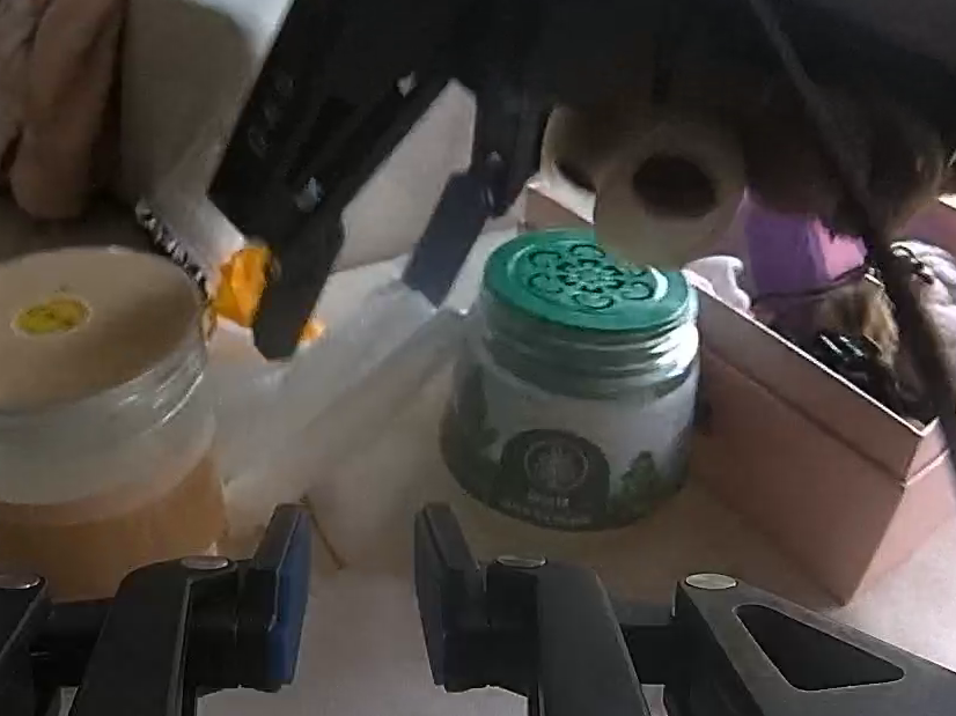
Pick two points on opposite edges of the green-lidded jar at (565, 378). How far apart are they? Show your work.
Actual size ≈ 7.2 cm
Endpoints: (463, 354), (694, 409)
Apparent size = √((694 - 463)² + (409 - 354)²) = 237 px
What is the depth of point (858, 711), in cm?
6.2
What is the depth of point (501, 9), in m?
0.194
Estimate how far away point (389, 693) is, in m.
0.223
